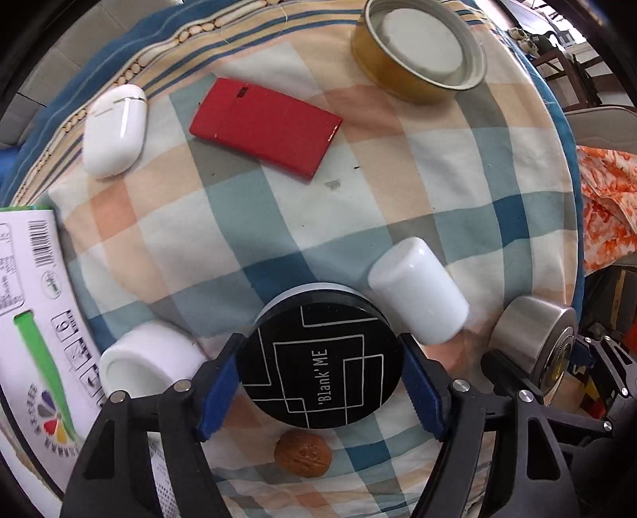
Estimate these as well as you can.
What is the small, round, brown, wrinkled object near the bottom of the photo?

A walnut

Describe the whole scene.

A robot gripper with black jaws and blue inner pads reaches over a surface covered with a checked cloth in teal, cream and orange. Several small items are spread over the cloth, including white containers, a red rectangular item, a gold-rimmed tin and a round black-topped container. A printed white box lies at the left, and chairs and orange patterned fabric can be seen at the right edge.

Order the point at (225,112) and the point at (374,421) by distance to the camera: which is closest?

The point at (225,112).

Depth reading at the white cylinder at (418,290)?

11.4cm.

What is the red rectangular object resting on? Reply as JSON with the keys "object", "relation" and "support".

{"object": "red rectangular object", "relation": "on", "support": "checked cloth"}

